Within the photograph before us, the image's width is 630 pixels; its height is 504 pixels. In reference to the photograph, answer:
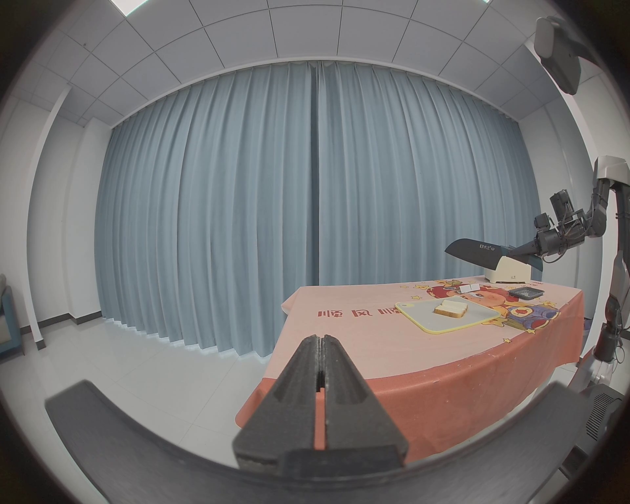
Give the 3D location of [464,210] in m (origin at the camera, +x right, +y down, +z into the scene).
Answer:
(1.335, -0.357, 1.197)

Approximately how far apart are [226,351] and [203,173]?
153.9 cm

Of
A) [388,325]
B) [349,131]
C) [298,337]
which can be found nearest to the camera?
[298,337]

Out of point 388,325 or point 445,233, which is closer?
point 388,325

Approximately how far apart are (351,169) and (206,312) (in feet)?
5.339

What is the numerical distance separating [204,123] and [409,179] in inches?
73.50

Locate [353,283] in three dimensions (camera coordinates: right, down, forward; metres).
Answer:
(0.288, 0.240, 1.215)

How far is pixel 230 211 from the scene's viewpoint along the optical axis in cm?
119.9

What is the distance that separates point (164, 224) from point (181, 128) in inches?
38.40

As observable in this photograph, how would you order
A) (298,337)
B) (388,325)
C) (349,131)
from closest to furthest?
(298,337), (388,325), (349,131)

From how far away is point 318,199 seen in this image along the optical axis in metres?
1.202

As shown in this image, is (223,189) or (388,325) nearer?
(388,325)

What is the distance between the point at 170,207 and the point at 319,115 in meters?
1.485

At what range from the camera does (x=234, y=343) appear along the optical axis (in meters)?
1.258

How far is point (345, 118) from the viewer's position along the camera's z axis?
1.171 m

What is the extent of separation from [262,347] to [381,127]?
2.083 m

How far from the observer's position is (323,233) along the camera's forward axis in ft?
3.878

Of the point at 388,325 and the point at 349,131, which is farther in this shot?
the point at 349,131

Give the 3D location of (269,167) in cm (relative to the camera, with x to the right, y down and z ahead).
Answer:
(-33.6, -63.2, 120.4)

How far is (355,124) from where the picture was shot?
120.8 centimetres

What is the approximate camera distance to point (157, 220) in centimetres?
120.0

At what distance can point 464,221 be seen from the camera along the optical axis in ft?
3.942

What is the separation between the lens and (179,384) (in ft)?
2.534
